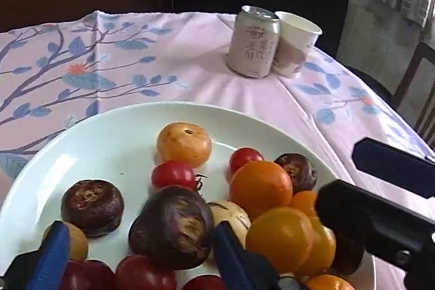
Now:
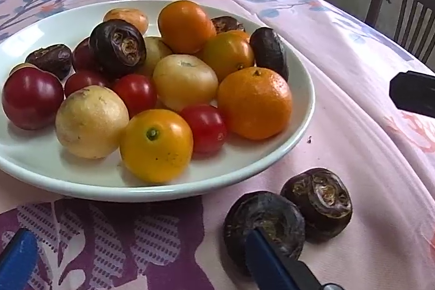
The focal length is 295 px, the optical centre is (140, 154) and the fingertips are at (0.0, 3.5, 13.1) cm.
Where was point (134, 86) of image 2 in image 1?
out of view
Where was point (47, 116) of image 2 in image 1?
out of view
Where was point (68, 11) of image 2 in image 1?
[109, 105]
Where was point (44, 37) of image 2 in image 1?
[83, 160]
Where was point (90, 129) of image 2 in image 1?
out of view
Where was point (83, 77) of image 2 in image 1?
[144, 271]
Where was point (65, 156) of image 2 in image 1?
out of view
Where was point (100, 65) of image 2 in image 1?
[166, 254]
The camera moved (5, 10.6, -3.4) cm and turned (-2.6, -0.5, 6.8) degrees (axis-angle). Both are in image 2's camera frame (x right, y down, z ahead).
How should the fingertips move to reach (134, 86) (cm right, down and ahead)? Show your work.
In image 1: out of view, so can't triangulate
Depth ≈ 17.6 cm
Right of the camera = (x − centre x) × depth ÷ focal length = (134 − 140) × 17.6 ÷ 295 = -0.4 cm
Down from the camera = (y − centre y) × depth ÷ focal length = (86 − 154) × 17.6 ÷ 295 = -4.1 cm
Offset = (right, down, depth) − fingertips = (-0.4, -4.1, 17.6) − (0.0, 3.5, 13.1) = (-0.4, -7.6, 4.5) cm
Between the fingers? no
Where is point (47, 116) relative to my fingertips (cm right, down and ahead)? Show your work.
In image 1: out of view, so can't triangulate
Depth ≈ 17.4 cm
Right of the camera ≈ -5.7 cm
Down from the camera ≈ -2.3 cm
Offset = (right, down, depth) − fingertips = (-5.7, -2.3, 17.4) − (0.0, 3.5, 13.1) = (-5.7, -5.8, 4.3) cm
Between the fingers? no
